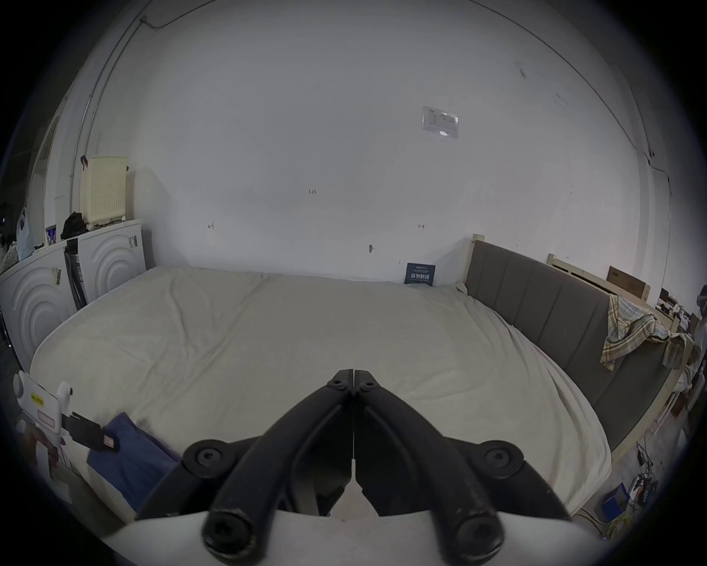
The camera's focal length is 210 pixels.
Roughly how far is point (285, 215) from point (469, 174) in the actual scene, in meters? Close to 1.087 m.
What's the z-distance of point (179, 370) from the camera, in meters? That's 0.372 m.
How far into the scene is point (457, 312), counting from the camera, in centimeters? It's roughly 81.3 cm from the lens.
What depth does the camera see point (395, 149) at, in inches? Maybe 37.9 in.
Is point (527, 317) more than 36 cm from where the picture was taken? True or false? True.
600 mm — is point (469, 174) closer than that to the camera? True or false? False.
